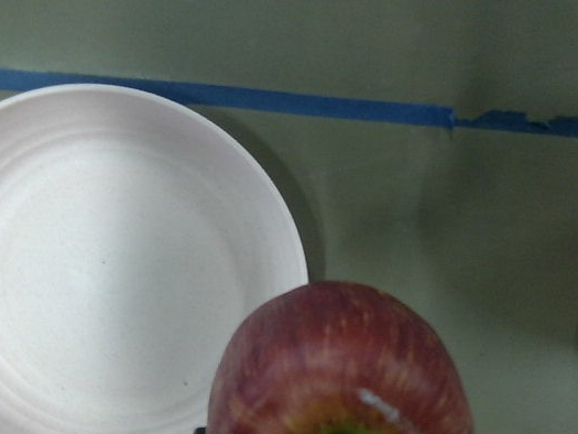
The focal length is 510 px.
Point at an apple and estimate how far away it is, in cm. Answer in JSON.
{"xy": [341, 403], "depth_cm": 11.5}
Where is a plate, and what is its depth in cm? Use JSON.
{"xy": [78, 288], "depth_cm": 26.7}
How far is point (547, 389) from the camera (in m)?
0.30
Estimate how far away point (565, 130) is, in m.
0.27
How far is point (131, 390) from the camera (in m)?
0.28
